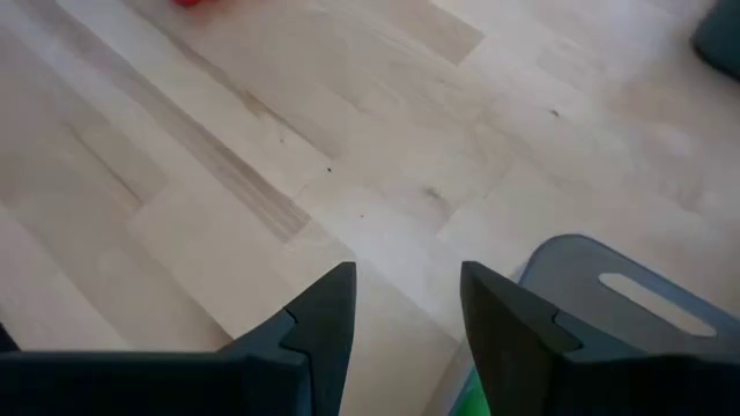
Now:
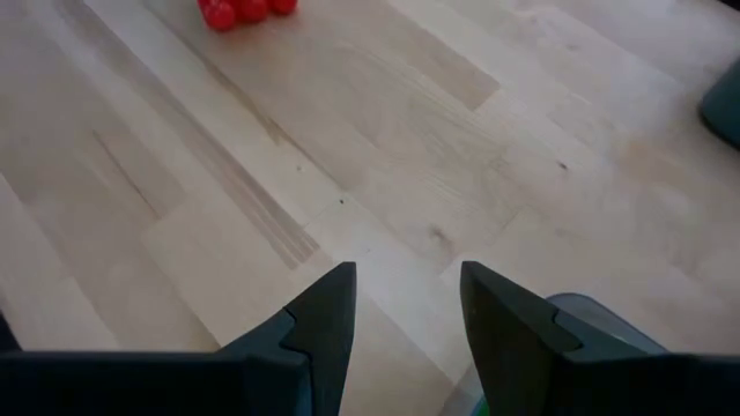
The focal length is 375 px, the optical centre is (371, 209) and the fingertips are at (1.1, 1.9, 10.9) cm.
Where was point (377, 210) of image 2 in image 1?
[367, 175]
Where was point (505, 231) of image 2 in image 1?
[500, 183]
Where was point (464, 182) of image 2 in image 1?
[453, 138]
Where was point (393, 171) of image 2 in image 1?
[380, 134]
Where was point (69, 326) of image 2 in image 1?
[67, 323]
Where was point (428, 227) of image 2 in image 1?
[420, 187]
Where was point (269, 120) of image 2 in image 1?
[246, 94]
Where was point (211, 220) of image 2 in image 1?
[197, 201]
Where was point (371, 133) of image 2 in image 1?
[355, 97]
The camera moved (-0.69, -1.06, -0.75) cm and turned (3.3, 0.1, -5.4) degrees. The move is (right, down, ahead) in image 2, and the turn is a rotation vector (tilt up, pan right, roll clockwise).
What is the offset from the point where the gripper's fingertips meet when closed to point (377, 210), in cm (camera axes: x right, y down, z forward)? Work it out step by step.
Match in image 1: (367, 175)
Lens distortion: small
Corrected for the turn = (367, 175) rotated by (-3.3, -0.1, 5.4) degrees = (369, 196)
Disparity in y = 196 - 210 = -14 px
Pixels from centre = 196 - 209 = -13 px
Depth = (focal length × move down - pixels from centre × move ahead) / disparity = (375 × (-1.06) - (-13) × (-0.75)) / (-14) = (-397.5 - 9.75) / (-14) = -407.25 / (-14) = 29.1 cm
Right of the camera = (x - centre x) × depth / focal length = (377 - 371) × 29.1 / 375 = 0.5 cm
Down from the camera = (y - centre y) × depth / focal length = (210 - 209) × 29.1 / 375 = 0.1 cm
From the fingertips = (right, down, depth) - fingertips = (0.5, 0.1, 29.1) - (1.1, 1.9, 10.9) = (-0.6, -1.8, 18.2) cm
Would the fingertips close on that exact spot? no
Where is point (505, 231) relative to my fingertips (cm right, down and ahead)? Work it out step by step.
Match in image 1: (500, 183)
Lens distortion: small, but there's too little parallax to triangulate reliably
Estimated depth ≈ 29.8 cm
Right of the camera = (x - centre x) × depth / focal length = (505 - 371) × 29.8 / 375 = 10.6 cm
Down from the camera = (y - centre y) × depth / focal length = (231 - 209) × 29.8 / 375 = 1.7 cm
From the fingertips = (right, down, depth) - fingertips = (10.6, 1.7, 29.8) - (1.1, 1.9, 10.9) = (9.5, -0.2, 18.9) cm
Would the fingertips close on that exact spot? no
